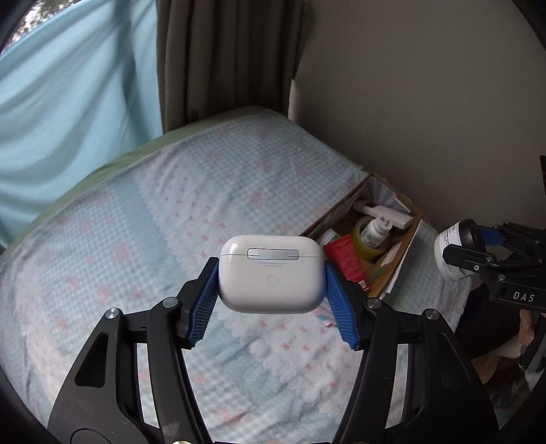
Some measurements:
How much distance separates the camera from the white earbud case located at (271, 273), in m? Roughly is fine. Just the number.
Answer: 0.10
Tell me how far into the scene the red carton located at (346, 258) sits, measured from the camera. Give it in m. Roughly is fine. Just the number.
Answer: 0.34
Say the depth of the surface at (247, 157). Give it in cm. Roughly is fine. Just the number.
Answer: 61
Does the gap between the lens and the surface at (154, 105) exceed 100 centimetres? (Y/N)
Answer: N.
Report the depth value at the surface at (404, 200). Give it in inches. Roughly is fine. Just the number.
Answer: 17
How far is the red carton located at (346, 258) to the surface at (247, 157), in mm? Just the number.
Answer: 411
